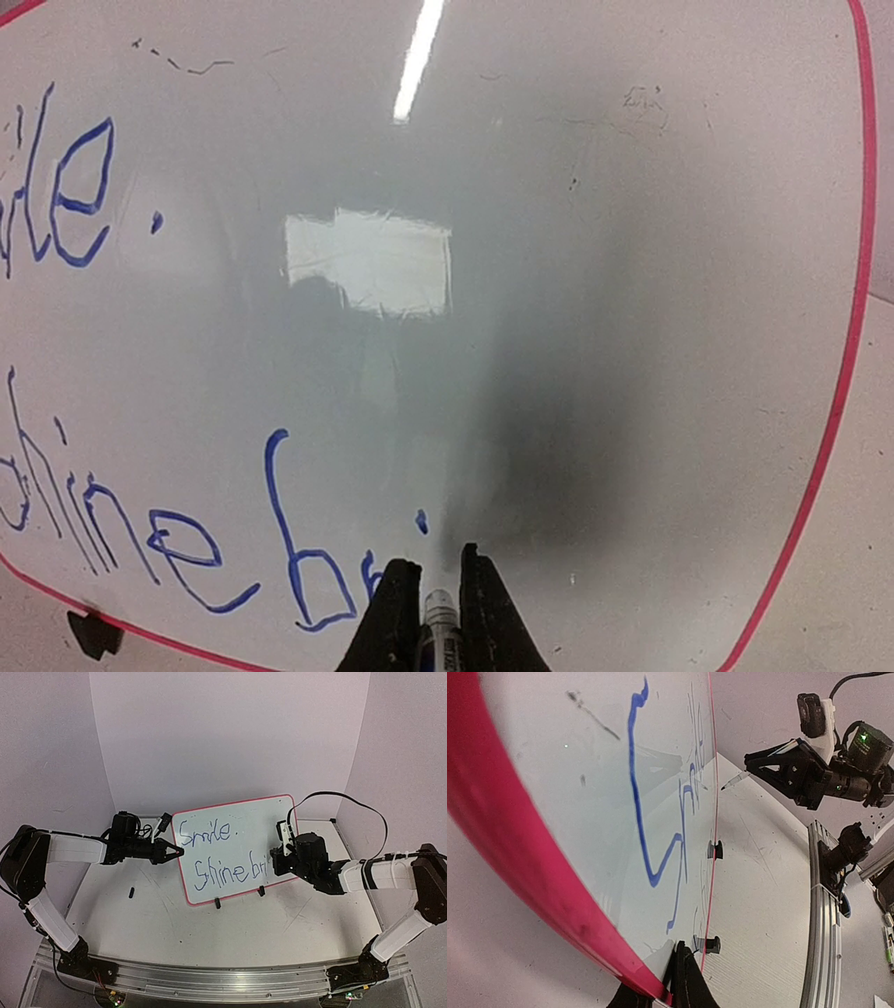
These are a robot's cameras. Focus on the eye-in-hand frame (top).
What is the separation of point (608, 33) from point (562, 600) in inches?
7.23

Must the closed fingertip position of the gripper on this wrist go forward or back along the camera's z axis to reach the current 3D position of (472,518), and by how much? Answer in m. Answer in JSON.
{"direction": "forward", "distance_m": 0.054}

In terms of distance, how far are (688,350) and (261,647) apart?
0.21 m

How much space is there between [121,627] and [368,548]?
17.8 centimetres

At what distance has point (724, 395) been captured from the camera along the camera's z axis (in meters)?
0.13

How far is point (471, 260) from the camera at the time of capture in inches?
5.00

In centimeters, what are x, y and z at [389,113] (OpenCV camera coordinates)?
(-1.3, -5.9, 11.9)

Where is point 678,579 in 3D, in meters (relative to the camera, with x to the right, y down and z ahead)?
(0.089, 0.090, 0.148)

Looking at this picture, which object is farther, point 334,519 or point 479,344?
point 334,519

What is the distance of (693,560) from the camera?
14.5cm

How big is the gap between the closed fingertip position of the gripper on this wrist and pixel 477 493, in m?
0.05

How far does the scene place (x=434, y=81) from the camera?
0.12m

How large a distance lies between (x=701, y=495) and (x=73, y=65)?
0.27 m

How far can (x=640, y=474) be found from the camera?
0.14 meters

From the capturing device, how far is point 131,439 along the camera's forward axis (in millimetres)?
155

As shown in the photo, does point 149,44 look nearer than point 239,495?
Yes

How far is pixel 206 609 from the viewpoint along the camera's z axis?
6.90 inches

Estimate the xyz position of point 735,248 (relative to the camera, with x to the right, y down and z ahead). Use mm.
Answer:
(85, -25, 118)

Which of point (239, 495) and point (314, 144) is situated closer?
point (314, 144)

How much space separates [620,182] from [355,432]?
105mm

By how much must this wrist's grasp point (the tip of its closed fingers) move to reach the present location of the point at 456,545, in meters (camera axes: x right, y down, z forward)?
(0.004, 0.019, 0.057)

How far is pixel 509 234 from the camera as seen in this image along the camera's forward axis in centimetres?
12.4

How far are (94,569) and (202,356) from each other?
0.15 metres

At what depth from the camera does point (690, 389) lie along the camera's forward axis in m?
0.13

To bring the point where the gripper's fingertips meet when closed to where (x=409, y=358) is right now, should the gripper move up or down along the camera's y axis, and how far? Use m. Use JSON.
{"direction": "up", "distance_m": 0.045}
